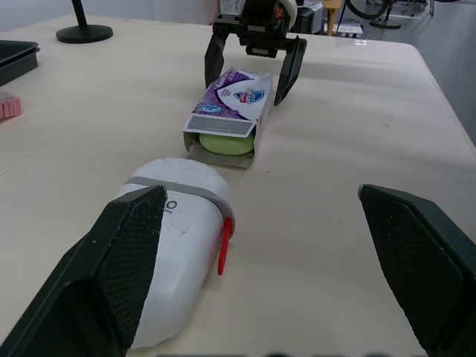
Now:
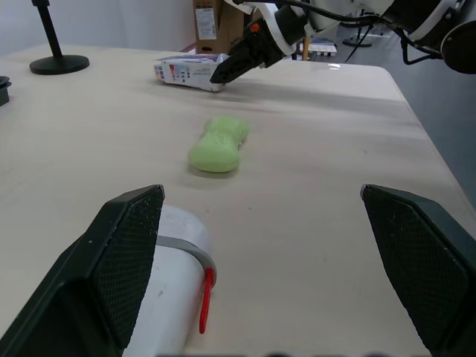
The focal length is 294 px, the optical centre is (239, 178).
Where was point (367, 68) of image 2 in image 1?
[395, 46]
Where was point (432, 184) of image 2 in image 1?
[454, 158]
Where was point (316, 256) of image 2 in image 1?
[332, 218]
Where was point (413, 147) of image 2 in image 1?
[437, 123]
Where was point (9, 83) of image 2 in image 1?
[37, 49]
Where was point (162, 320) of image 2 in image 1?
[184, 256]
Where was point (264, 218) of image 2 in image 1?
[282, 181]
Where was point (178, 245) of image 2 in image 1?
[199, 193]
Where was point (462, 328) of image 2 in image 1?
on the gripper
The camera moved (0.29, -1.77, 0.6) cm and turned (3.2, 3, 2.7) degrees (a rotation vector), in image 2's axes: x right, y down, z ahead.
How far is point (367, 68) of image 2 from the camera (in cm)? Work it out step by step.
Same point in image 1: (395, 46)
Lens distortion: small
Corrected for the turn = (395, 46) rotated by (-3.2, -3, -2.7) degrees = (367, 62)
Shift in y = 62 - 68 = -6 px, too small to triangulate
Depth ≈ 60.0 cm
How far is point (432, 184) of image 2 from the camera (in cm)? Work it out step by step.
Same point in image 1: (454, 158)
Lens distortion: small
Corrected for the turn = (454, 158) rotated by (-3.2, -3, -2.7) degrees = (430, 166)
Shift in y = 166 - 184 = -18 px
Pixels from centre = 166 - 178 = -12 px
Depth = (focal length × move down - pixels from centre × move ahead) / shift = (294 × (-1.77) - (-12) × 0.6) / (-18) = (-520.38 - (-7.2)) / (-18) = -513.18 / (-18) = 28.5 cm
